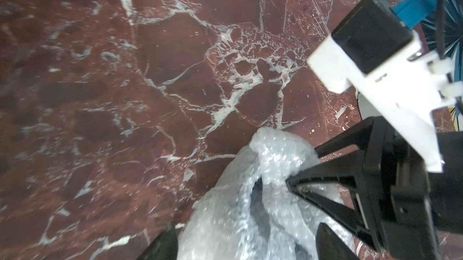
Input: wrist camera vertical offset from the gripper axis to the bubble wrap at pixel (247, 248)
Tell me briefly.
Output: Around 0.054 metres down, I think.
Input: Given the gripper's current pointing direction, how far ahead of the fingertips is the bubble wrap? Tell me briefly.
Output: 0.025 metres along the approach axis.
